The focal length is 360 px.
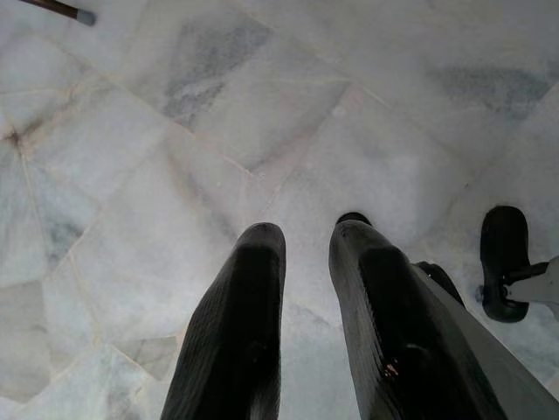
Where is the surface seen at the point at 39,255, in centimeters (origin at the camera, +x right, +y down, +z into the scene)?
(-54.5, 10.5, 78.5)

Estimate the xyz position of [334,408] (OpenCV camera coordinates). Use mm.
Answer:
(96, 381, 676)

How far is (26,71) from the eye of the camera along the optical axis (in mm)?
807

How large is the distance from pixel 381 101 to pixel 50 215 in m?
0.741

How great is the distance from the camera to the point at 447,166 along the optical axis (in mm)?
644

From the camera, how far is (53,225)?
778 millimetres

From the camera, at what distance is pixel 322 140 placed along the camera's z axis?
679 mm

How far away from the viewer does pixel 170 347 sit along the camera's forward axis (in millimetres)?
736

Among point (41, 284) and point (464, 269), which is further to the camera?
point (41, 284)

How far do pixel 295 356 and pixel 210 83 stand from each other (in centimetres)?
56.6

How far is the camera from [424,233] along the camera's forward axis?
2.137 feet

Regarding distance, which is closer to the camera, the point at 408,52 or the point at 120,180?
the point at 408,52

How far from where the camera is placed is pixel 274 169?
2.275 ft

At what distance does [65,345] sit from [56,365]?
5.2 cm

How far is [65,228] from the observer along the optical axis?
2.535ft

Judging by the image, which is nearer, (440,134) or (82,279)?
(440,134)

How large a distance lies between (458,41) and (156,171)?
631 millimetres

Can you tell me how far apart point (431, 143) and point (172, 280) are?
57.4 cm

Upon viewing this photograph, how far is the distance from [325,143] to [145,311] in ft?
1.667

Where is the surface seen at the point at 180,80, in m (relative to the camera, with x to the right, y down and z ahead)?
(-0.213, -0.262, 0.725)

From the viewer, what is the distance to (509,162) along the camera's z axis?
0.629 metres
